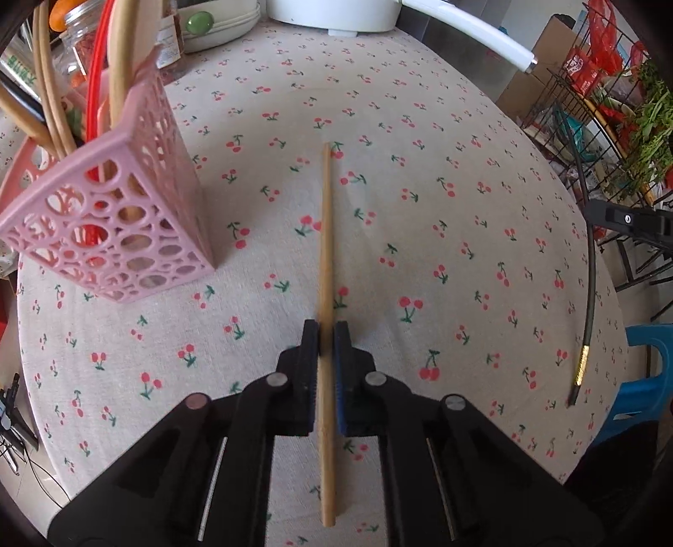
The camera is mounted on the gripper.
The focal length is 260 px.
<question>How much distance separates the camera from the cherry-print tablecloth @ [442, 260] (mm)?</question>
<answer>152 millimetres.</answer>
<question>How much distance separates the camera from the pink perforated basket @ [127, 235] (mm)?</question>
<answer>71 millimetres.</answer>
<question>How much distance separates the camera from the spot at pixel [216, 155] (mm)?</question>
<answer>163 millimetres.</answer>
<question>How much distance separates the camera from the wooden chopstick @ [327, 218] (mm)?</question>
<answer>151 millimetres.</answer>
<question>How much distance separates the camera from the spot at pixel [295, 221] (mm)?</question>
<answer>150 millimetres.</answer>
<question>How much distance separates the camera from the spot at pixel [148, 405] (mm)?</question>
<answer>102 millimetres.</answer>
